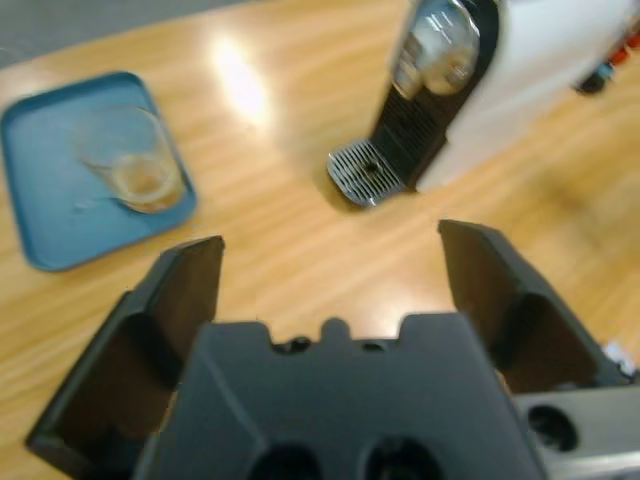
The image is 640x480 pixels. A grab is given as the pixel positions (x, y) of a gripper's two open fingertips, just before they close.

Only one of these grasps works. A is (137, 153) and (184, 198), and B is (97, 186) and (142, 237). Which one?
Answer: A

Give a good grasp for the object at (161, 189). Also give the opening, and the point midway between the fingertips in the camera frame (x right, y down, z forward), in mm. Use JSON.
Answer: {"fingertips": [[111, 198], [177, 146]], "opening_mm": 85, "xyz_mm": [-188, -92, 308]}

